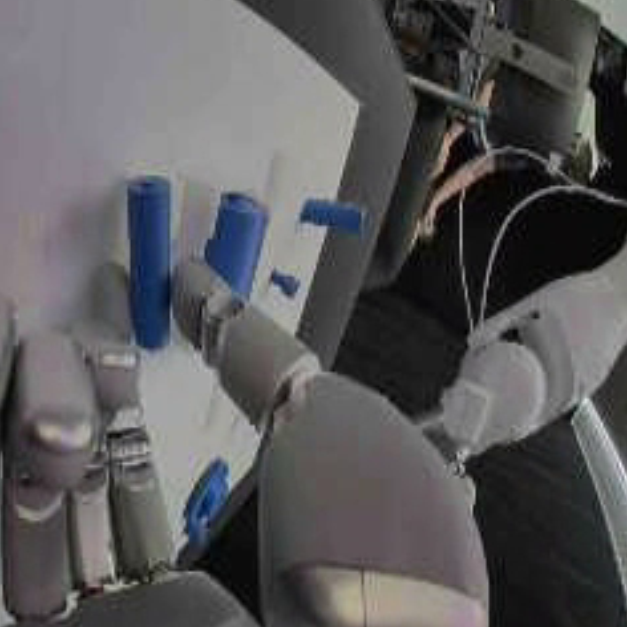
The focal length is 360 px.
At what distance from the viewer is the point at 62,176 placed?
0.287 feet

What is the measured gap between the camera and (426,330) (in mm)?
3046

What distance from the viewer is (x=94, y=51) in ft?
0.275

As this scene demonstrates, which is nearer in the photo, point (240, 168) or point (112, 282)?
point (112, 282)

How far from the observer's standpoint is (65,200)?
9.1 cm

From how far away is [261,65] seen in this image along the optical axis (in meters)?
0.167

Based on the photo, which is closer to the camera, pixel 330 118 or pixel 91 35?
pixel 91 35

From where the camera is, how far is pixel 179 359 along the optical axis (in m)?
0.189

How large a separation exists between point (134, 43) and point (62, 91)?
0.030m

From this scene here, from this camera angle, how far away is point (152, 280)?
116mm

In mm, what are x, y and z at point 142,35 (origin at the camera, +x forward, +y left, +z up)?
(98, 50, 77)

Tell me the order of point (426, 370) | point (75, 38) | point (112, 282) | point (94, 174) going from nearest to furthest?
point (75, 38)
point (94, 174)
point (112, 282)
point (426, 370)

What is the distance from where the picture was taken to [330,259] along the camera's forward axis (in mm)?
443

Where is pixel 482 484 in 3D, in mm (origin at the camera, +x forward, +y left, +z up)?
(1672, -878, -627)

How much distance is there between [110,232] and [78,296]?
0.88 inches

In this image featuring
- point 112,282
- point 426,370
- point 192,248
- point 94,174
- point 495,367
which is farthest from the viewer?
point 426,370

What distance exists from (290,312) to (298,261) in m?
0.052

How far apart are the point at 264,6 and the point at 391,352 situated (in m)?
2.355

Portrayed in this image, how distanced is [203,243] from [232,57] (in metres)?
0.072

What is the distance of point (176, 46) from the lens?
0.373 feet

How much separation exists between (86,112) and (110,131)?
0.011m

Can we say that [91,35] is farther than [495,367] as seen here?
No

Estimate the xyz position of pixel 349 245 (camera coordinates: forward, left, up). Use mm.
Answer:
(522, -53, 77)
